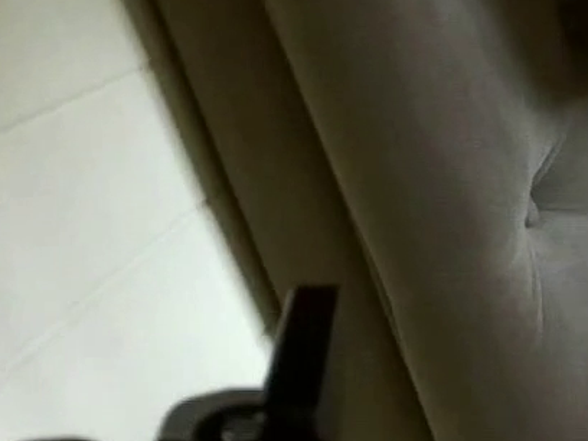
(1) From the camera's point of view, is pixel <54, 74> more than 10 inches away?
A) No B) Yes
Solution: B) Yes
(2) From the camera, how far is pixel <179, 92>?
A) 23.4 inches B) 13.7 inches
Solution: A) 23.4 inches
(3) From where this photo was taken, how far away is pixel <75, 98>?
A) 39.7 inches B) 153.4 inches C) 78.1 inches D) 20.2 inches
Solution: D) 20.2 inches
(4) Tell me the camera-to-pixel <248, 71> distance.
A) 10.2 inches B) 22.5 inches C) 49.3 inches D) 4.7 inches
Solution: B) 22.5 inches
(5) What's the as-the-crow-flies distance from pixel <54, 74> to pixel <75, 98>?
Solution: 0.6 inches.
